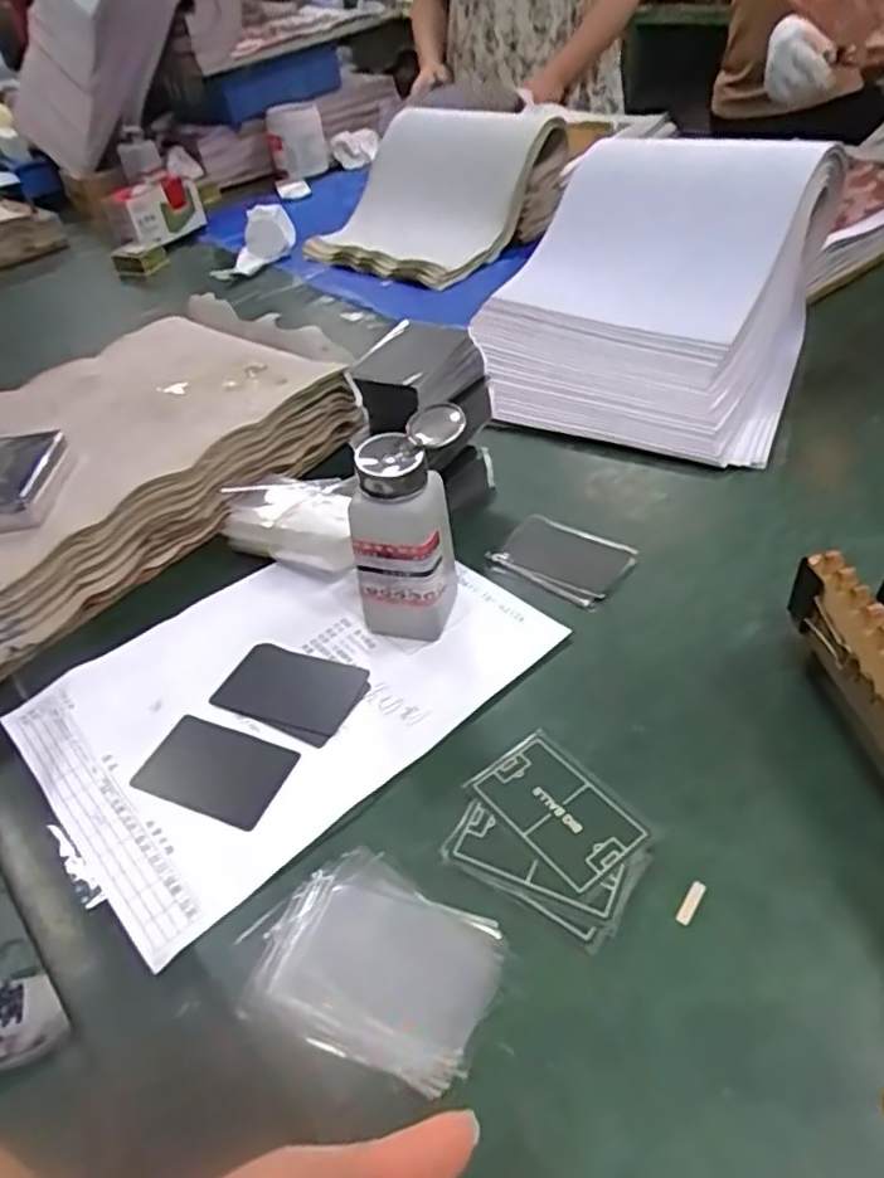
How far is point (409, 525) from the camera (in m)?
0.446
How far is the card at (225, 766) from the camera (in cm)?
43.8
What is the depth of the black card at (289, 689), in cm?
48.0
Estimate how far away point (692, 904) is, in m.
0.354
